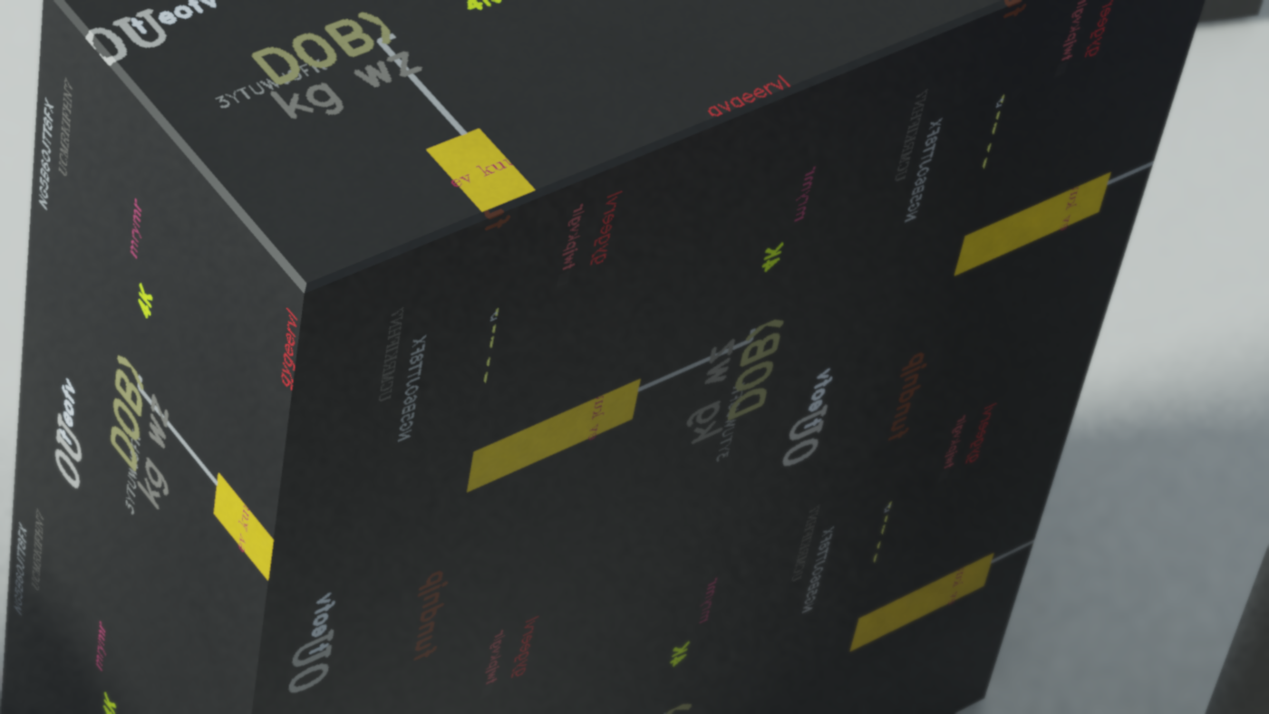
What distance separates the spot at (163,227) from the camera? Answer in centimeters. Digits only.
59.4

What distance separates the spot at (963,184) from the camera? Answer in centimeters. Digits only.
65.0

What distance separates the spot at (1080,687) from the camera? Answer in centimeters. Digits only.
78.2

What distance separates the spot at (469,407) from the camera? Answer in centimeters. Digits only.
60.8

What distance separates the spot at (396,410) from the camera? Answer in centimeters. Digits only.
59.8

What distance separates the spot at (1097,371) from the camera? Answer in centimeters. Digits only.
83.7

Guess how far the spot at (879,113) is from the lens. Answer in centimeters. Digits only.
62.2

